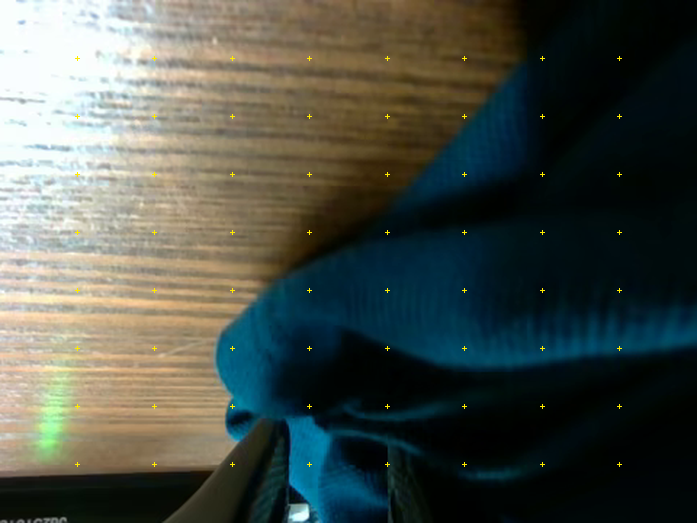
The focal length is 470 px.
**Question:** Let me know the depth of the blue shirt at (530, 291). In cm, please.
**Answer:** 6.8 cm.

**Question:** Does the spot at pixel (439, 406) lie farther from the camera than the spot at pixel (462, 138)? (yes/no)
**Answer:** Yes.

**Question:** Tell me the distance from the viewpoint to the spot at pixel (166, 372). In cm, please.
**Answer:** 12.4 cm.

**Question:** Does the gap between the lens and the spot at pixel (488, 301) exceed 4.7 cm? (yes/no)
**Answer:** Yes.

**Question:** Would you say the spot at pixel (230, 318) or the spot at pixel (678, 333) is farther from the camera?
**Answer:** The spot at pixel (230, 318).

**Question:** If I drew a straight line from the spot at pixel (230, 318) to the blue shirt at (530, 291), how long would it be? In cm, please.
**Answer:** 6.1 cm.

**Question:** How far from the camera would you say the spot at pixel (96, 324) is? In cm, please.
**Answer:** 9.8 cm.

